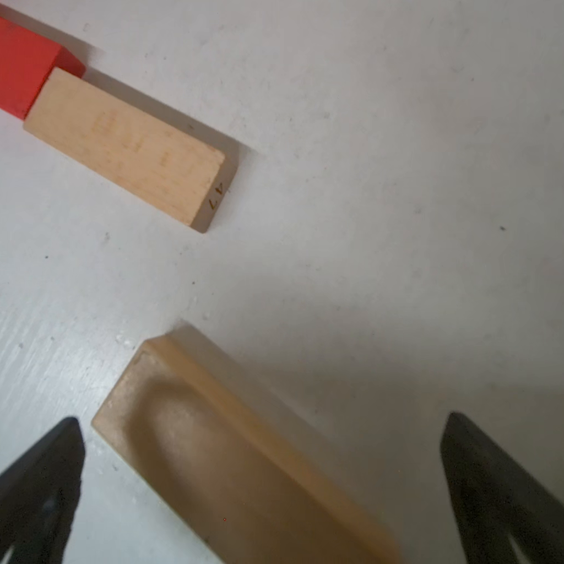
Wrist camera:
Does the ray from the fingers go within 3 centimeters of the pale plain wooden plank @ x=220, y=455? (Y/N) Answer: Y
